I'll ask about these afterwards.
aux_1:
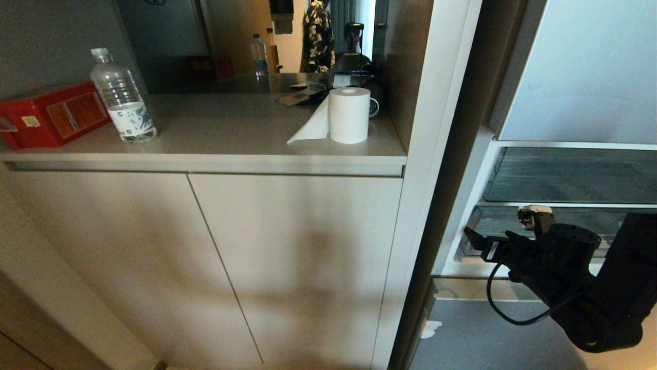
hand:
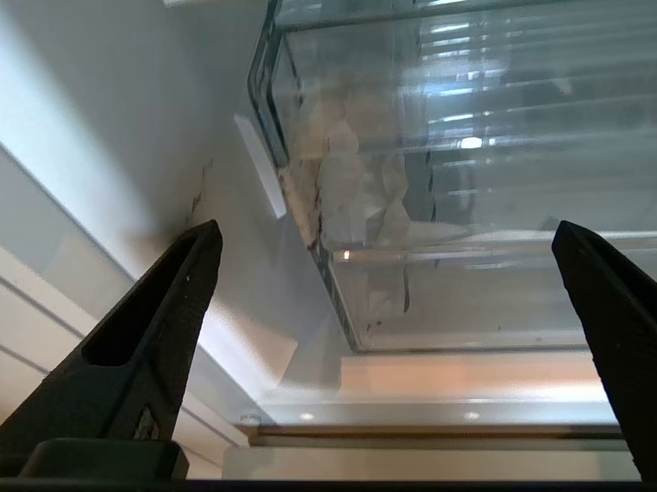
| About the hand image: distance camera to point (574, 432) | 9 inches. |
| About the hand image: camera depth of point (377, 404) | 8 inches. |
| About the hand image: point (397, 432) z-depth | 9 inches. |
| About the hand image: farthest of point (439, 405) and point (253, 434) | Point (253, 434). |
